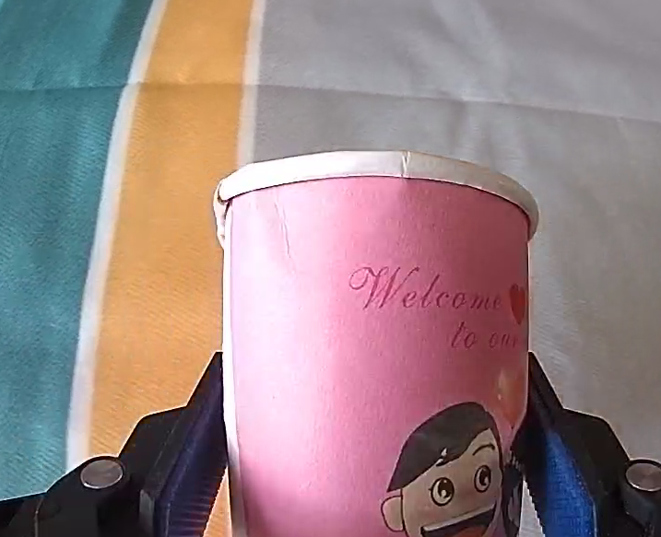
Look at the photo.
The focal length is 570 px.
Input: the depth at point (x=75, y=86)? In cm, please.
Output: 22.9 cm
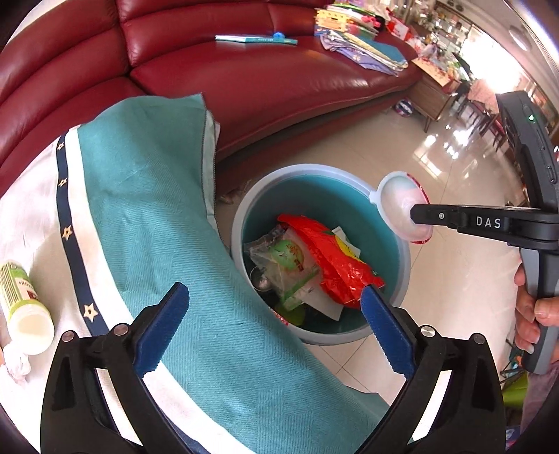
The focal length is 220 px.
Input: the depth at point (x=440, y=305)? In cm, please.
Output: 67.5 cm
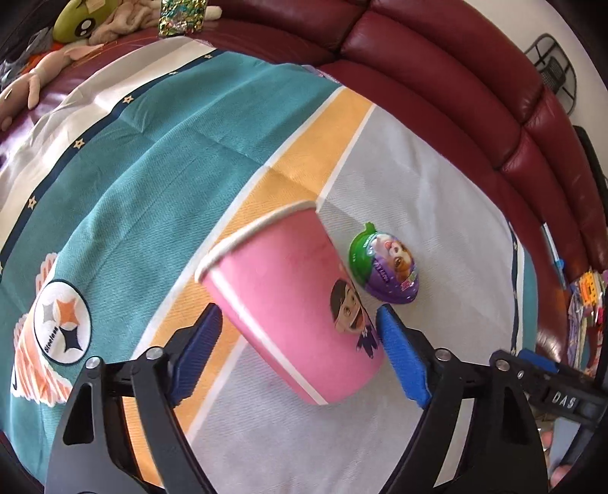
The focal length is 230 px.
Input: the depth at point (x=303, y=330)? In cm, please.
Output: 9.4 cm
